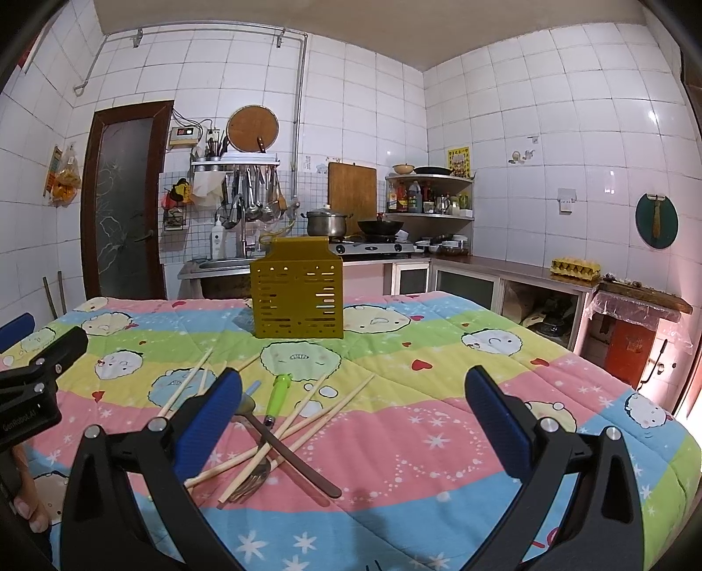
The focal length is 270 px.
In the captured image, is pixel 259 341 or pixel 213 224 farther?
pixel 213 224

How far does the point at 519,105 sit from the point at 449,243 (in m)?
1.308

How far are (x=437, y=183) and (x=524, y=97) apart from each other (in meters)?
1.100

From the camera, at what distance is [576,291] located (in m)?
0.923

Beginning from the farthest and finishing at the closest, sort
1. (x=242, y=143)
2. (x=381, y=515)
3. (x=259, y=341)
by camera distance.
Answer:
(x=242, y=143)
(x=259, y=341)
(x=381, y=515)

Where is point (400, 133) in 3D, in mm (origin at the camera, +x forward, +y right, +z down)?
(2145, 446, -1411)

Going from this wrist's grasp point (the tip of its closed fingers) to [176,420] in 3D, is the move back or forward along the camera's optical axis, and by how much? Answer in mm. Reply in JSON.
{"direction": "back", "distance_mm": 66}

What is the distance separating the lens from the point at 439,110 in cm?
210.3

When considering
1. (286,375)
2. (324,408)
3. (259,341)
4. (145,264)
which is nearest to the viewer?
(324,408)

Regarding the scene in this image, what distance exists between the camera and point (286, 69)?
151.8cm

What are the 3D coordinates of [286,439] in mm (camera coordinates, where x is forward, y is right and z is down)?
(207, -57, 133)

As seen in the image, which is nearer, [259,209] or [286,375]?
[286,375]

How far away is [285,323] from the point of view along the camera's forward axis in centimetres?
43.4

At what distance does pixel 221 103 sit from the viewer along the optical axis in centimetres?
137.1

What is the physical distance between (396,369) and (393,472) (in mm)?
165

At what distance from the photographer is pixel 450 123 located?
2.028 m

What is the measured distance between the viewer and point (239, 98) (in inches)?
55.98

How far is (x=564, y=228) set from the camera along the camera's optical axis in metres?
1.359

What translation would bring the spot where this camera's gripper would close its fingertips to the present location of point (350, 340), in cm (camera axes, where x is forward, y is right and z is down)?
(29.7, -0.3, 4.5)

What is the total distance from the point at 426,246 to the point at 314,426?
211.2cm

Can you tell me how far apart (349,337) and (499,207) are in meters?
1.909

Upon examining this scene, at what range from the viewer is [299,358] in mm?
358

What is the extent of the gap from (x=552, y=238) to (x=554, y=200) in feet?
0.881

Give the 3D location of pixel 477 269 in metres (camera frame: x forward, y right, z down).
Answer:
(1.445, 0.727, -0.111)

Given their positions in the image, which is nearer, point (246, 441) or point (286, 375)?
point (246, 441)

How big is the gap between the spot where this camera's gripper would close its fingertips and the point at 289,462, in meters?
0.105

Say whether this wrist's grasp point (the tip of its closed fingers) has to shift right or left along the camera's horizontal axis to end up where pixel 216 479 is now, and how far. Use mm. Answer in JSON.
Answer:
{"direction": "left", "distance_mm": 103}
